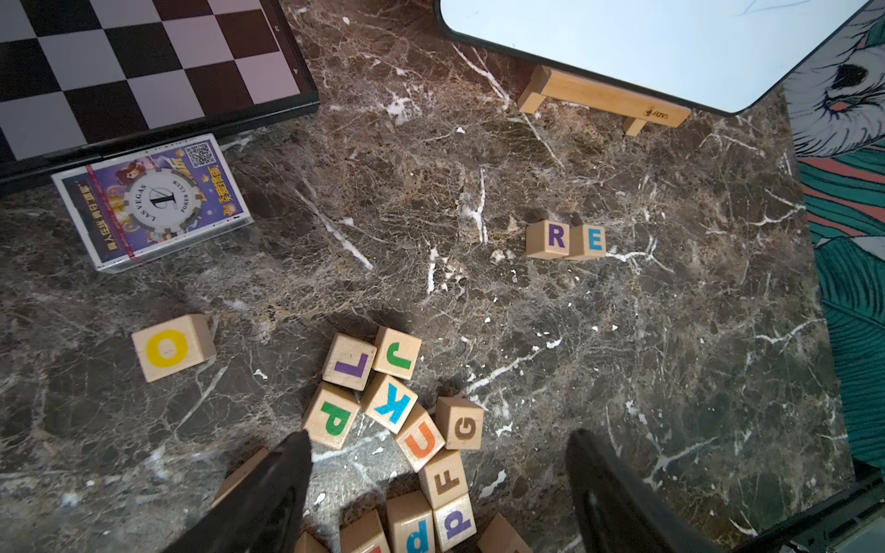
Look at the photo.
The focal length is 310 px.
(1) After a 10 centimetres push forward along its pointing axis, is the end effector still shy of the wooden easel near 551,83? Write 1 for yes and 0 for no.
Solution: 1
(2) How far does the letter block near 176,344 sit from the gripper fingertips? Roughly is fine. Answer in a sentence.
Solution: I'd put it at 18 centimetres.
(3) The wooden easel near 551,83 - right of the hand or not? Write 1 for yes and 0 for no.
Solution: 1
(4) how much up/down does the arm need to go, in the gripper's frame, to face the wooden easel near 551,83 straight on
Roughly is fine. Tell me briefly.
Solution: Roughly 10 centimetres up.
